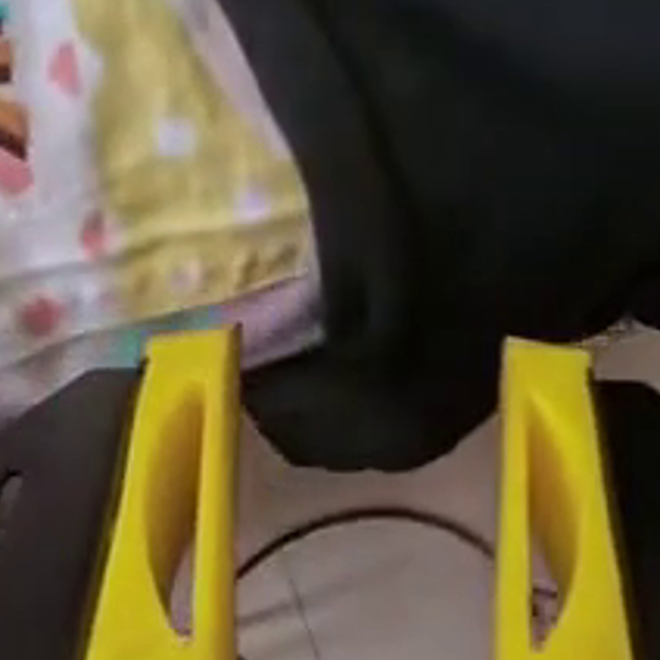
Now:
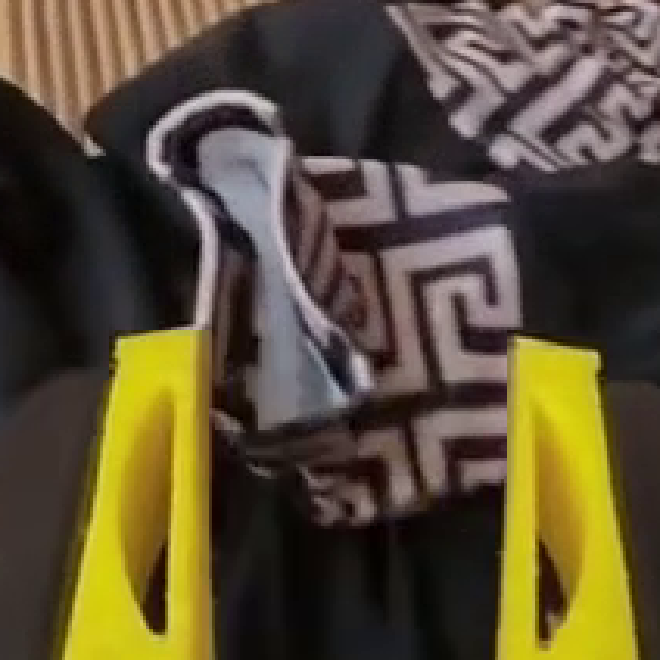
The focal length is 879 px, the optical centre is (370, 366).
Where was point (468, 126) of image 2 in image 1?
out of view
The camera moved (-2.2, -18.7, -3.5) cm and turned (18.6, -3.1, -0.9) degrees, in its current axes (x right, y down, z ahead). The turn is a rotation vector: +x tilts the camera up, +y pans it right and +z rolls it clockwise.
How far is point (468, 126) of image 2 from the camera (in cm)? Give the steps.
Match in image 1: out of view, so can't triangulate
Depth by eye ≈ 30.3 cm
